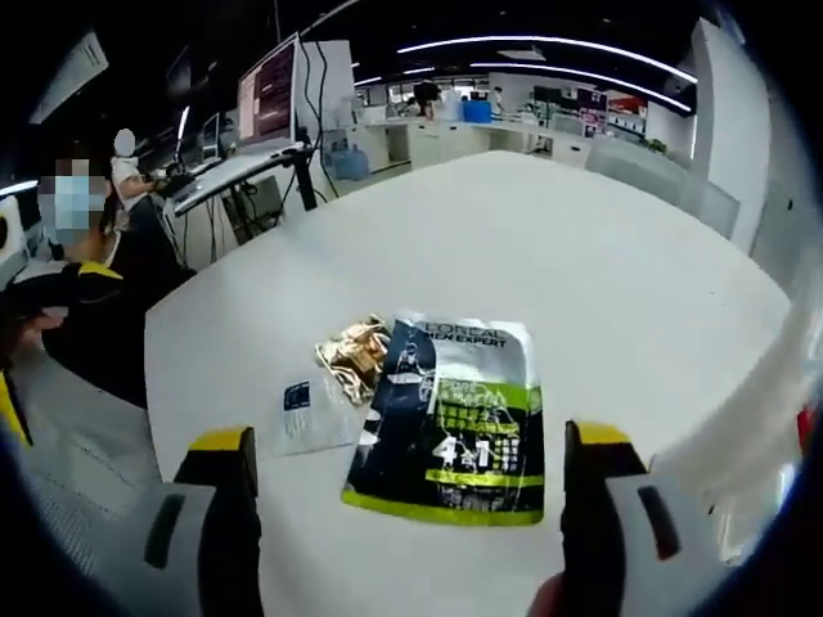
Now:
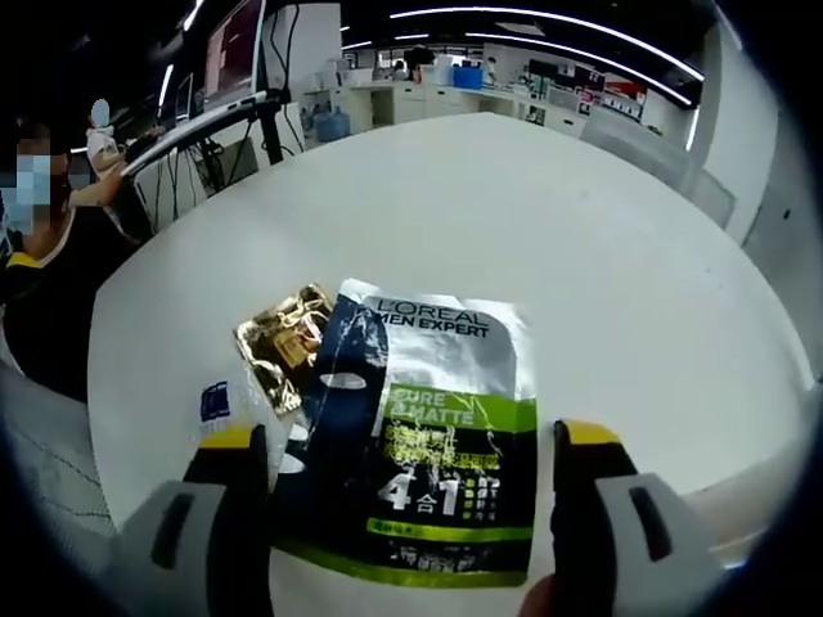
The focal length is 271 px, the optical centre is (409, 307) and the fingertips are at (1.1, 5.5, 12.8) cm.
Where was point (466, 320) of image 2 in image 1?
[489, 335]
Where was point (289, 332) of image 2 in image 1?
[360, 347]
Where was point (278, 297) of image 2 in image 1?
[347, 323]
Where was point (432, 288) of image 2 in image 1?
[463, 313]
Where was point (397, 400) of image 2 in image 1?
[444, 389]
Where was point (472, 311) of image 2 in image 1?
[493, 329]
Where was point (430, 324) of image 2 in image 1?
[463, 339]
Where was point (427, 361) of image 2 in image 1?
[463, 363]
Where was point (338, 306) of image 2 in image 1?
[396, 328]
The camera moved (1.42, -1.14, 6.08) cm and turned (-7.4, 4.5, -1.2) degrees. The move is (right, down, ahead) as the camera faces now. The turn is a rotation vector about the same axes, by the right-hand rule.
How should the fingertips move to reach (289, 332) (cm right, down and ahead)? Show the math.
Same point in image 1: (360, 347)
Lens distortion: too large to triangulate
Estimated depth ≈ 14.8 cm
Right of the camera ≈ -7.0 cm
Down from the camera ≈ 1.4 cm
Offset = (right, down, depth) − fingertips = (-7.0, 1.4, 14.8) − (1.1, 5.5, 12.8) = (-8.1, -4.1, 2.0) cm
Would closing now pinch that exact spot? no
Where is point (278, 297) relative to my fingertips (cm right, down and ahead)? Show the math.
Same point in image 1: (347, 323)
Lens distortion: too large to triangulate
Estimated depth ≈ 17.2 cm
Right of the camera ≈ -9.0 cm
Down from the camera ≈ -0.7 cm
Offset = (right, down, depth) − fingertips = (-9.0, -0.7, 17.2) − (1.1, 5.5, 12.8) = (-10.1, -6.2, 4.4) cm
Would closing now pinch that exact spot? no
